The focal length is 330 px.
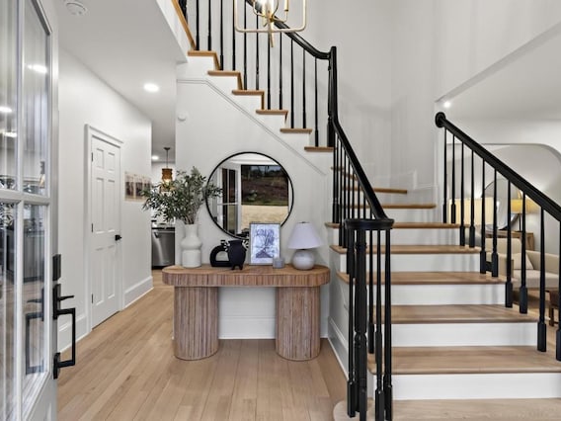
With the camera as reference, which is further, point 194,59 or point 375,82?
point 375,82

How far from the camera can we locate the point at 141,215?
464 cm

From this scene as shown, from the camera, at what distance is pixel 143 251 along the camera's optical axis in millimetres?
4691

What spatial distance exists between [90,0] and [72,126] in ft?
4.24

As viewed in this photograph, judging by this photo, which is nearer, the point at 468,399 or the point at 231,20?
the point at 468,399

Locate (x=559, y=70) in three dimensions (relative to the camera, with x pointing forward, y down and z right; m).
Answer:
(2.68, -1.14, 2.28)

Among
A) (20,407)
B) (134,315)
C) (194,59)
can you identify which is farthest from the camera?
(134,315)

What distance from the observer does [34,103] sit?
104 centimetres

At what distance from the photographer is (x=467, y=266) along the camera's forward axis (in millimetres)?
2686

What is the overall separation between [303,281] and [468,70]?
227cm

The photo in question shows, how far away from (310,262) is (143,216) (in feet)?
9.72

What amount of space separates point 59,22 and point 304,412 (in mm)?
3172

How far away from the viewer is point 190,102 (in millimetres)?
3113

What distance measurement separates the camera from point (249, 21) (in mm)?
4109

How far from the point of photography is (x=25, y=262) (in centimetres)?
96

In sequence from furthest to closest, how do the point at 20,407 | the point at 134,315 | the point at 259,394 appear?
the point at 134,315
the point at 259,394
the point at 20,407

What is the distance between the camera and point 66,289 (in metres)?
2.95

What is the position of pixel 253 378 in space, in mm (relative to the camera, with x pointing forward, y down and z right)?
(2430, 1242, -202)

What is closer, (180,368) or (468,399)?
(468,399)

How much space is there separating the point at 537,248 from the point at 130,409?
7.27 m

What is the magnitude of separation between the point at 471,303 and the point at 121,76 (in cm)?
381

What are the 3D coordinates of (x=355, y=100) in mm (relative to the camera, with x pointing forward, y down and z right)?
(4262, -1434, 971)

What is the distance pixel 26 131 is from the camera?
97cm
